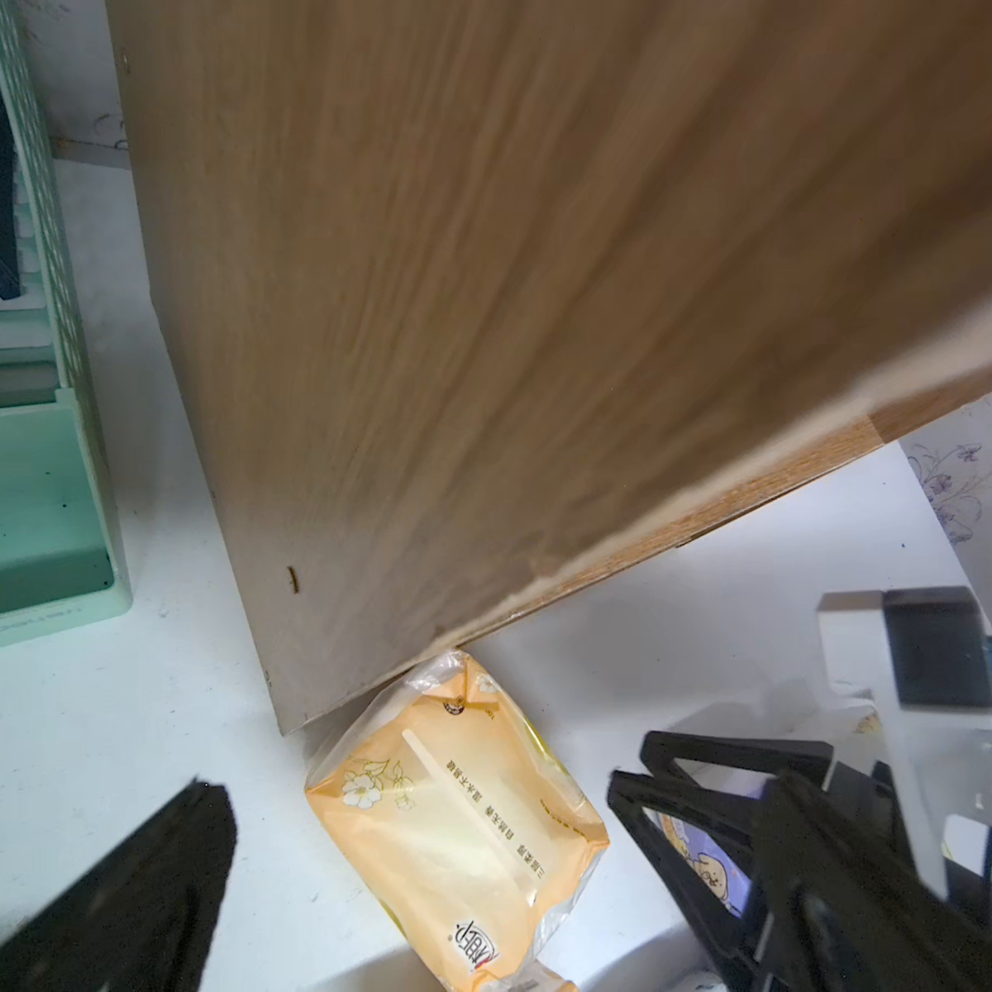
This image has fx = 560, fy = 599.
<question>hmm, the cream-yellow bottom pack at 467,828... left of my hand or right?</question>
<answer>The lateral correction needed for the cream-yellow bottom pack at 467,828 is to the left.</answer>
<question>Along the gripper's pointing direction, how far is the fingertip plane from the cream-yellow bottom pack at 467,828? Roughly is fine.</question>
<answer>Projected onto the approach axis, the distance from the fingertips to the cream-yellow bottom pack at 467,828 comes to 0.10 m.</answer>
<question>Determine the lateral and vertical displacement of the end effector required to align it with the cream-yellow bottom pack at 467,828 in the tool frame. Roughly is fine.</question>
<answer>The alignment correction needed for the cream-yellow bottom pack at 467,828 in the gripper's frame is 0.02 m to the left and 0.16 m down.</answer>
